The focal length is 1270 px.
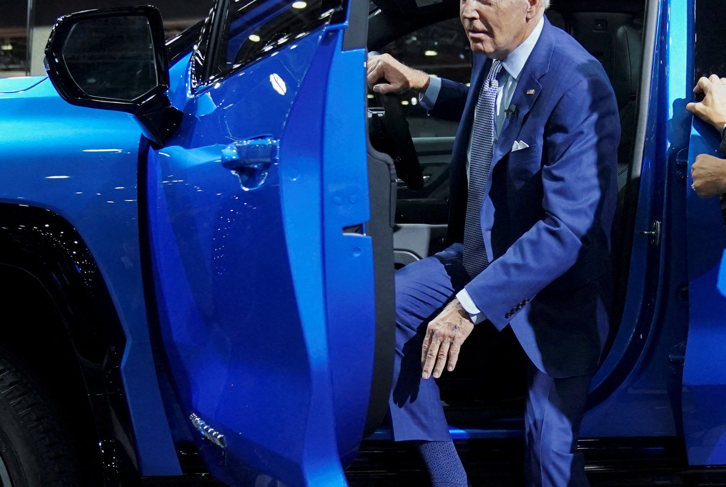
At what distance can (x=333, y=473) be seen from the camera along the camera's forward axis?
194 centimetres

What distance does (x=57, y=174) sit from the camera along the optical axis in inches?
92.7

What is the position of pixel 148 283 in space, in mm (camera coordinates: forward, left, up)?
(2324, 376, -70)

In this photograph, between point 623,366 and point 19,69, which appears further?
point 19,69

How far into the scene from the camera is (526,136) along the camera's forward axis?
2304mm

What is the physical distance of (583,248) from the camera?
226 centimetres

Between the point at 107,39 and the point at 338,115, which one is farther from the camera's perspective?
the point at 107,39

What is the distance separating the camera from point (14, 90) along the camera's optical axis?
251 cm

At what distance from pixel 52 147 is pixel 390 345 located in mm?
751

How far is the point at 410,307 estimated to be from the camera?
8.08ft

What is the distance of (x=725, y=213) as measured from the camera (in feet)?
7.02

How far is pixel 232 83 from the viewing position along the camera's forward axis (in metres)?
2.15

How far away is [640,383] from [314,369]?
749mm

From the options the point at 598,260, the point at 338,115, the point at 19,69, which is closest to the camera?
the point at 338,115

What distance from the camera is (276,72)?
2.00 metres

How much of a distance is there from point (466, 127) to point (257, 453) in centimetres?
84

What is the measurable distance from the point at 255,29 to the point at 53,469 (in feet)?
2.83

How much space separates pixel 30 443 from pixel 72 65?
26.4 inches

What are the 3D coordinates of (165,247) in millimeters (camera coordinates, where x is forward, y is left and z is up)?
(2265, 337, -6)

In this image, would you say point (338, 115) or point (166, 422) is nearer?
point (338, 115)

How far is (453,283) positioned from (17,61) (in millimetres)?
16447

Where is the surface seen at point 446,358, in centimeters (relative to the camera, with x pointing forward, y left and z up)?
(223, -15, -20)

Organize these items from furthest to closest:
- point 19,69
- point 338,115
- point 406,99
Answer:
point 19,69, point 406,99, point 338,115
